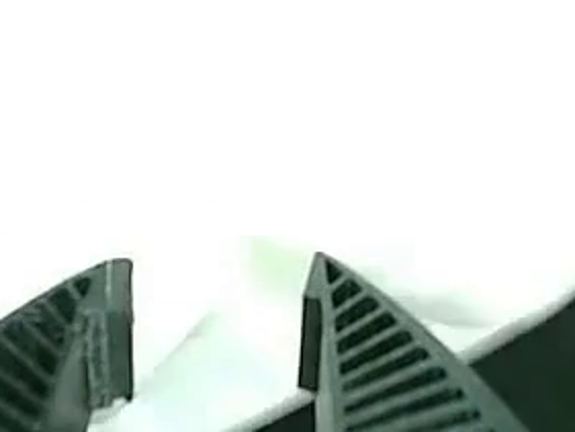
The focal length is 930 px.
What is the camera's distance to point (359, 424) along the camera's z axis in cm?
9.6

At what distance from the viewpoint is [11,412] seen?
0.096 meters

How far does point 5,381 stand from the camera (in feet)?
0.329

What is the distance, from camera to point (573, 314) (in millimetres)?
187

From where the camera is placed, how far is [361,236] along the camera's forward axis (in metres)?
0.155
